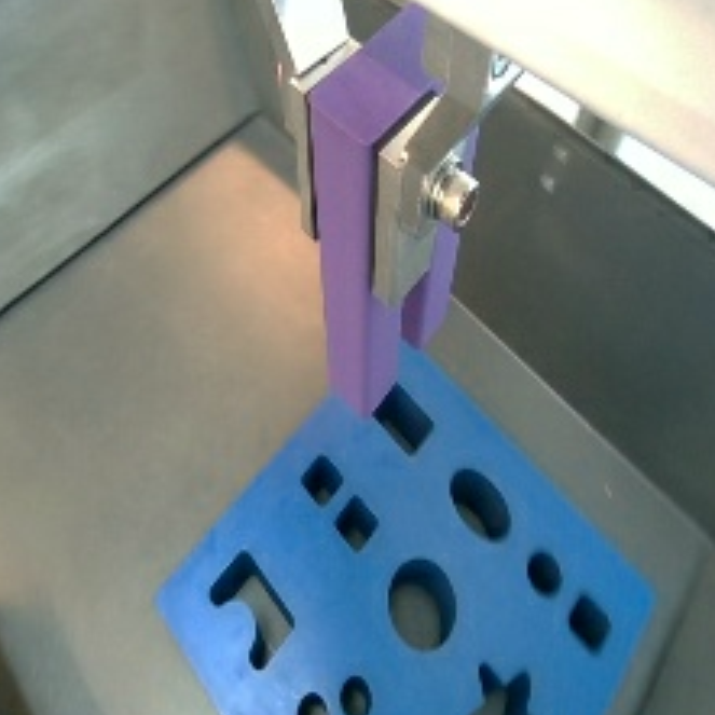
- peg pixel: 354,273
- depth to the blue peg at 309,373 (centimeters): not found
